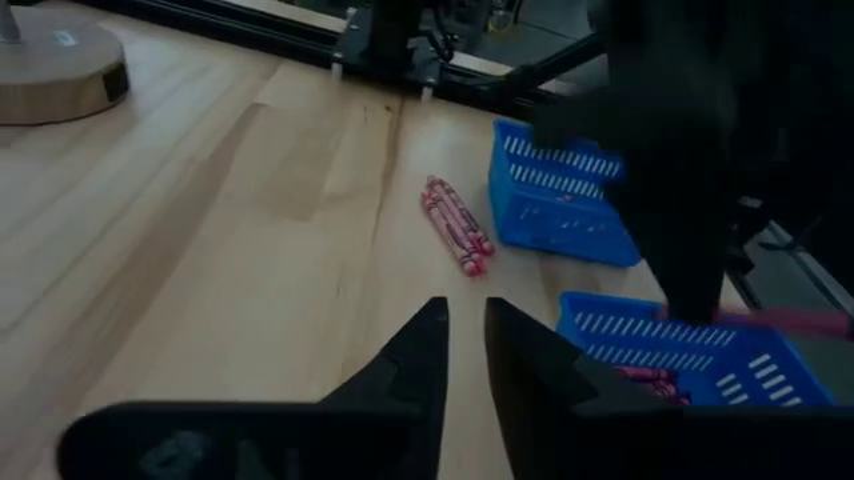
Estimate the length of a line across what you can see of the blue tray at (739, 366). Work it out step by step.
Real size ≈ 15.6 cm
Edge pixels: (558, 327), (821, 387)
Size in pixels = √((821 − 558)² + (387 − 327)²) = 270 px
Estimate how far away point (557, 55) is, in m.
0.492
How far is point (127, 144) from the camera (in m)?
0.323
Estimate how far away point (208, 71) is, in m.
0.435
